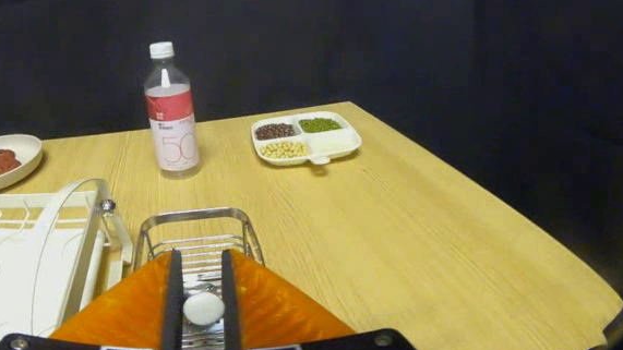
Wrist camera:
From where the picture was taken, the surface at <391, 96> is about 82.2 centimetres away.
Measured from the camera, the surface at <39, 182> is 39.3 centimetres away.
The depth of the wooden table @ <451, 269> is 29.7 centimetres.
